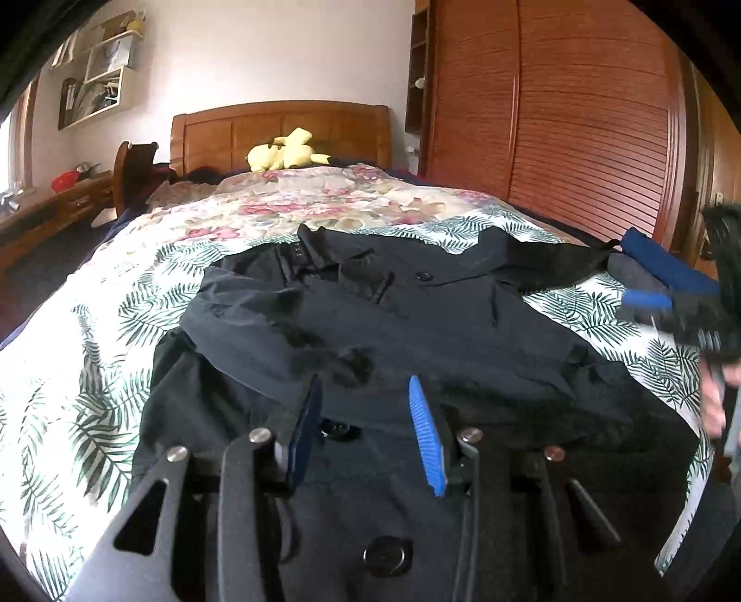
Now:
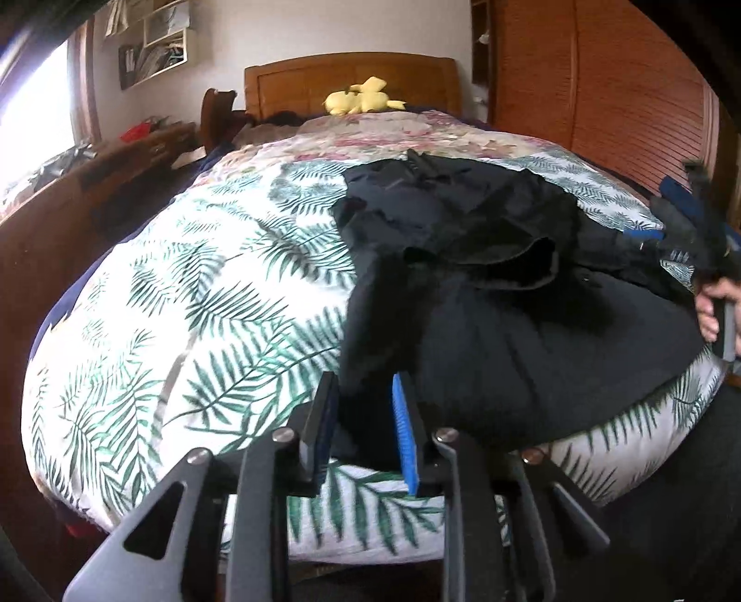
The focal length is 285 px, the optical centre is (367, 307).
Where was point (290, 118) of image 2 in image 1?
[209, 174]
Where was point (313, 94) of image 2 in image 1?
[239, 146]
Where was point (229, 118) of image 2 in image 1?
[146, 175]
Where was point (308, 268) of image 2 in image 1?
[103, 468]
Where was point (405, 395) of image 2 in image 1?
on the gripper
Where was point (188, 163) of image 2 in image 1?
[105, 222]
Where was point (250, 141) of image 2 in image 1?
[162, 203]
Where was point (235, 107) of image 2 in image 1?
[157, 160]
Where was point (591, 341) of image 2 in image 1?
out of view
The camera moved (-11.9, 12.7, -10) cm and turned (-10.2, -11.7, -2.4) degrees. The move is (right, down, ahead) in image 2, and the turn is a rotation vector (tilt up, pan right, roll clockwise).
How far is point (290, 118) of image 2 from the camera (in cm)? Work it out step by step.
Same point in image 1: (209, 174)
Lens distortion: too large to triangulate
Depth: about 137.5 cm
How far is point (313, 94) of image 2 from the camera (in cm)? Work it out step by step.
Same point in image 1: (239, 146)
Lens distortion: too large to triangulate
Depth: about 145.5 cm
